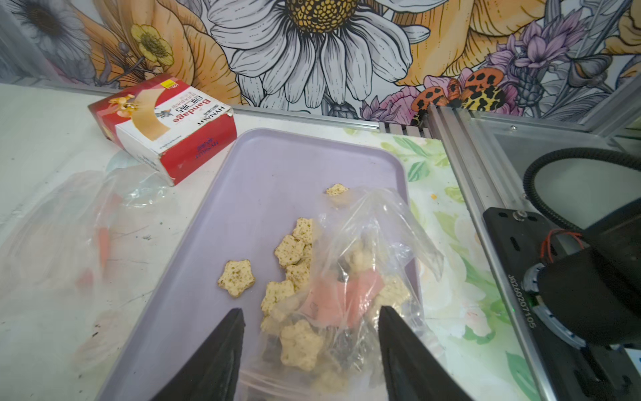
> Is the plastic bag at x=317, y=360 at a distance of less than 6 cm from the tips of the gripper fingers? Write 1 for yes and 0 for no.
0
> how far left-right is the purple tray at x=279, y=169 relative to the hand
Left 44 mm.
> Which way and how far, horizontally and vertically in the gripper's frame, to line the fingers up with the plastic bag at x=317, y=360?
Right 3 mm and down 83 mm.
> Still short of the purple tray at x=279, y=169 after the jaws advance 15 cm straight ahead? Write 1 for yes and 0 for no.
1
